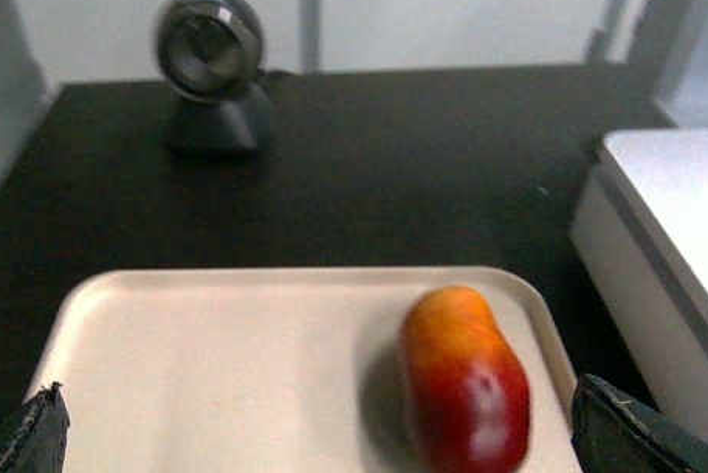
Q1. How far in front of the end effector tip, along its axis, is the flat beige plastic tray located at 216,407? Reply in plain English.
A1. That'd be 189 mm.

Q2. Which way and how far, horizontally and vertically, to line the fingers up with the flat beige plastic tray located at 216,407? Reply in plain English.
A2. Move the gripper 34 mm left and 182 mm down.

